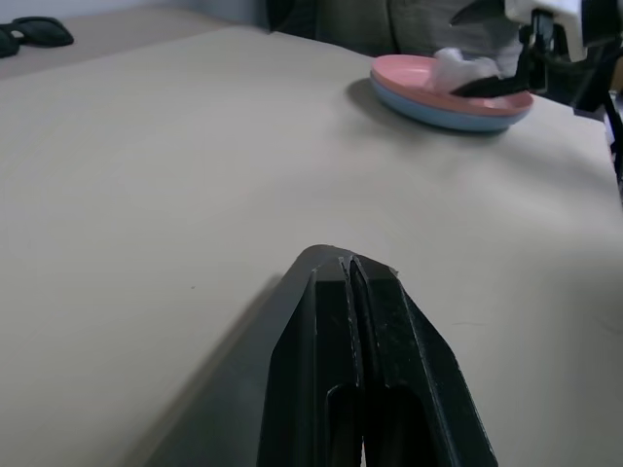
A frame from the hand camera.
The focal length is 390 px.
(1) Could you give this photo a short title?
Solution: Two Grippers at a Pale Table
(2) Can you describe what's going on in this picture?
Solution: A dark gripper with its jaws close together is seen over a pale tabletop. Toward the back, another robotic gripper reaches over a pink dish stacked on a blue one, with something white and crumpled inside. A pair of dark sunglasses seems to lie near the far left corner.
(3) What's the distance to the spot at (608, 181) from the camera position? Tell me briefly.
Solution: 36.7 centimetres.
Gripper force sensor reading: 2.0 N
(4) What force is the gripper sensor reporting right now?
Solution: The gripper force sensor is reporting 2.0 N.
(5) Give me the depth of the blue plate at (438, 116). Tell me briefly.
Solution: 38.9 centimetres, roughly.
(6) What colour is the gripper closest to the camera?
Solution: The nearest gripper is black.
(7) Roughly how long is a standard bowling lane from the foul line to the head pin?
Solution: It is about 60 feet, or roughly 18.3 metres, from the foul line to the head pin.
